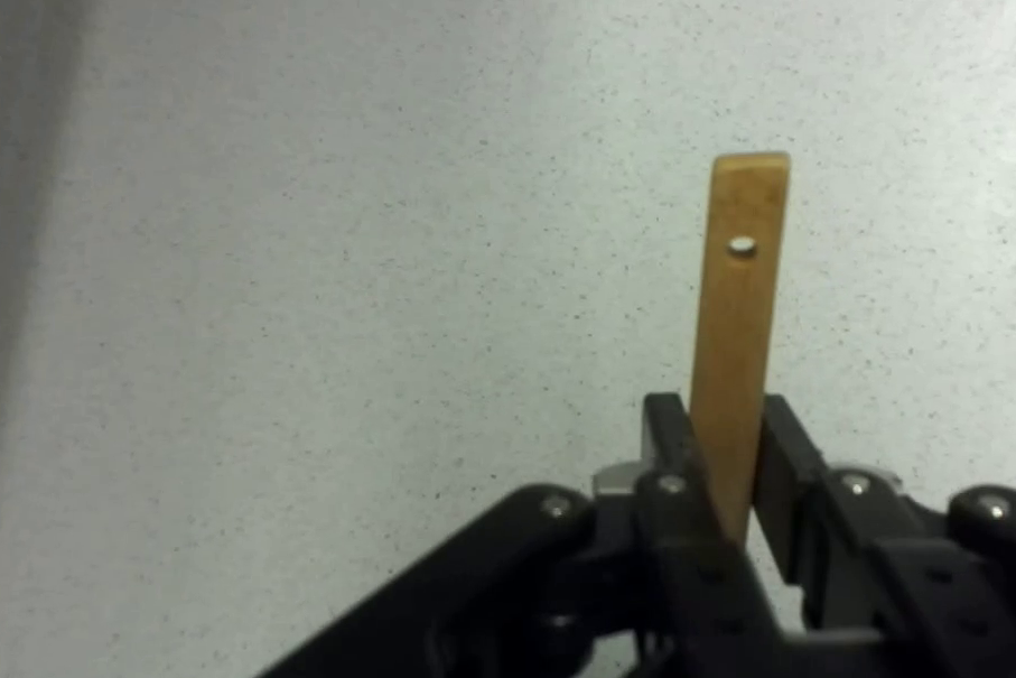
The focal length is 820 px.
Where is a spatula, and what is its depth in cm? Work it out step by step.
Pixel: (739, 307)
Edges: (695, 341), (769, 348)
Apparent span = √((769 − 695)² + (348 − 341)²) = 74 px
Real span ≈ 1.3 cm
Depth = focal length × real span ÷ apparent span = 820 × 1.3 ÷ 74 = 14.4 cm
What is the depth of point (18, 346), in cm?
48.2
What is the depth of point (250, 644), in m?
0.40
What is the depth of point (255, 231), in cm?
44.9
